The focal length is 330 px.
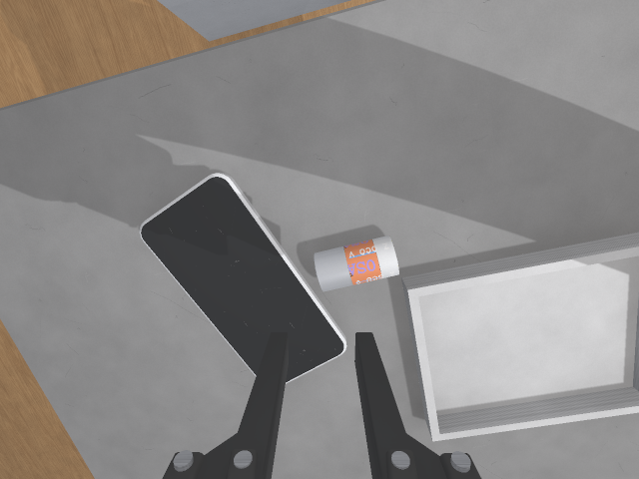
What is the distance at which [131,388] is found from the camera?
26.4cm

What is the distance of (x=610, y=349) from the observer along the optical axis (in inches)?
9.25

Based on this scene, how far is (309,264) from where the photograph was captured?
22.6 cm

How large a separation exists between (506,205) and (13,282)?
350mm

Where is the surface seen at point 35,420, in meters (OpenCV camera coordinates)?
(-1.230, 0.785, 1.408)

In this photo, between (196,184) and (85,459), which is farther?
(85,459)

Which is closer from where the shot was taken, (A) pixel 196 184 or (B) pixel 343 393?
(A) pixel 196 184

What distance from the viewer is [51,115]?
0.663 ft

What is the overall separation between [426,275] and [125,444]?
293 millimetres

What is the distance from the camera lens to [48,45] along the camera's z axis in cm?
96.6

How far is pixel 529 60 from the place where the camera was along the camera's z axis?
0.605 ft

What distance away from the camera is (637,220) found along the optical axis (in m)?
0.209

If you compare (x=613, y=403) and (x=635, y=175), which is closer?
(x=635, y=175)

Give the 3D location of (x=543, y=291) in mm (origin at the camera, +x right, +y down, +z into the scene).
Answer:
(154, 36, 223)

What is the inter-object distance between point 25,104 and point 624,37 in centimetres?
35.2

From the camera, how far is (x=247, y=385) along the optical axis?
0.259 m

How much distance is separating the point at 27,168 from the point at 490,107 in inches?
11.60
